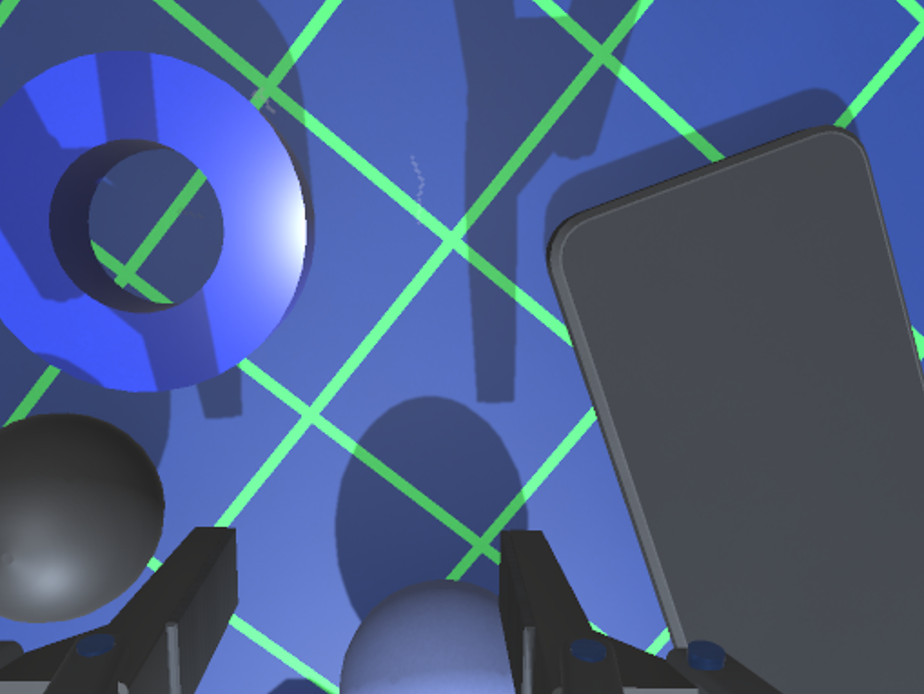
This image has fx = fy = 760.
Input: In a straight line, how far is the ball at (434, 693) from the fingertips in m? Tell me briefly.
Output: My estimate: 0.025 metres.
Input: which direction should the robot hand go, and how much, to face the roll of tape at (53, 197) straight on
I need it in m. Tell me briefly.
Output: 0.058 metres left and 0.069 metres up, roughly.
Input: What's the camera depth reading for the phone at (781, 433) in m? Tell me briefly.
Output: About 0.165 metres.
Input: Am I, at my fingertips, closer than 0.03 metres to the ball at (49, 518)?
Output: Nope
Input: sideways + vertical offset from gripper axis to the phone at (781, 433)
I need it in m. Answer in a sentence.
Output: That's 0.088 metres right and 0.019 metres up.
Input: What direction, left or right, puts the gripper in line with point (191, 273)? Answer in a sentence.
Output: Pretty sure it's left.
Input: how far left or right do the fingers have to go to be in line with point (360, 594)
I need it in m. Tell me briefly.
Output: From here, 0.004 metres left.
